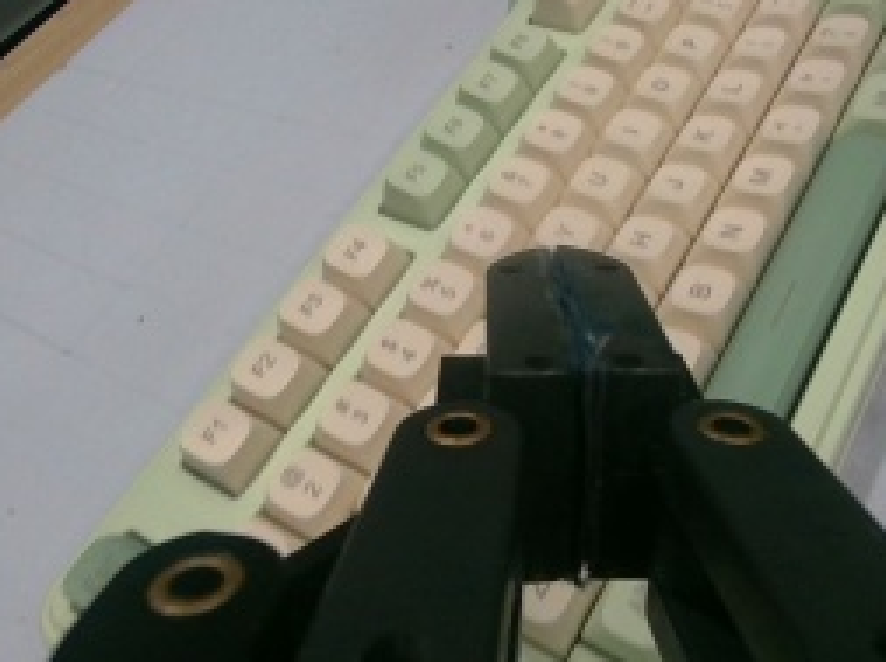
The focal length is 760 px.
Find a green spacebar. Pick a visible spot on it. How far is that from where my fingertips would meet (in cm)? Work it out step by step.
Where the fingertips would meet: pixel (545, 332), depth ≈ 10.8 cm
Green spacebar: pixel (775, 341), depth ≈ 16.4 cm
Ahead = object depth - fingertip depth = 16.4 - 10.8 = 5.6 cm
Right of the fingertips ≈ 5.2 cm
Down from the fingertips ≈ -0.1 cm
Straight-line distance = √(ahead² + right² + down²) = √(5.6² + 5.2² + (-0.1)²) = 7.6 cm
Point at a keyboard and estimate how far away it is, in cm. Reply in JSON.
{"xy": [709, 110], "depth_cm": 20.6}
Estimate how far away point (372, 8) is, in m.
0.330
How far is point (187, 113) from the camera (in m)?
0.320
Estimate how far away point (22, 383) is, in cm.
25.6
